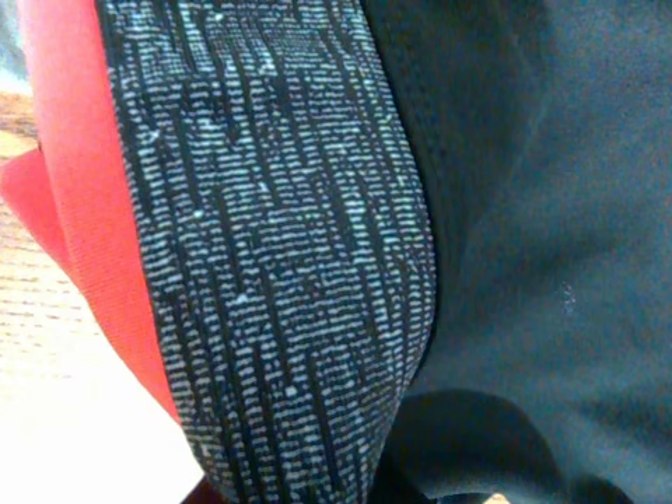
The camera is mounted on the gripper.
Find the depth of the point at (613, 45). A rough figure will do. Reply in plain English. From the lens, the point at (613, 45) is about 0.14m away.
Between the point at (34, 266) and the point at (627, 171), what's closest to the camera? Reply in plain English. Weighing the point at (34, 266) against the point at (627, 171) for camera distance, the nearer is the point at (34, 266).
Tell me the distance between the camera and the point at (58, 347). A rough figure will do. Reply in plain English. Looking through the camera, the point at (58, 347) is about 0.14m away.
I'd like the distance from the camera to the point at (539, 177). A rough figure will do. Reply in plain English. The point at (539, 177) has a depth from the camera of 0.15m.
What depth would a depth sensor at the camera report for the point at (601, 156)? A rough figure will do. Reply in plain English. From the viewpoint of this photo, the point at (601, 156) is 0.16m away.
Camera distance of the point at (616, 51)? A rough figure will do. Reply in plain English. From where the picture was taken, the point at (616, 51) is about 0.14m away.
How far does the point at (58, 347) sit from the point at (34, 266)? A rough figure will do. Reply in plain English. The vector from the point at (34, 266) to the point at (58, 347) has a length of 0.03m.
